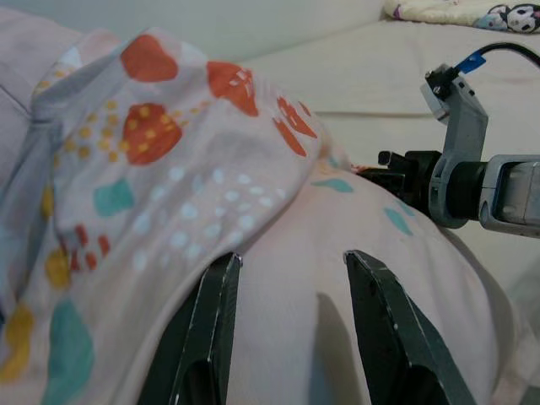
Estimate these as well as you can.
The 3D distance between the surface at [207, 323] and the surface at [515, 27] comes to 1278 millimetres.
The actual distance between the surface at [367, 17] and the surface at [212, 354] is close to 1357 millimetres.
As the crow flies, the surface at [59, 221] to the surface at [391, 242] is 140 millimetres.
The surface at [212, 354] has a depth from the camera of 69 millimetres.
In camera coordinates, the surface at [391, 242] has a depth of 163 millimetres.
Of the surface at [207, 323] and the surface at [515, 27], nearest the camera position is the surface at [207, 323].
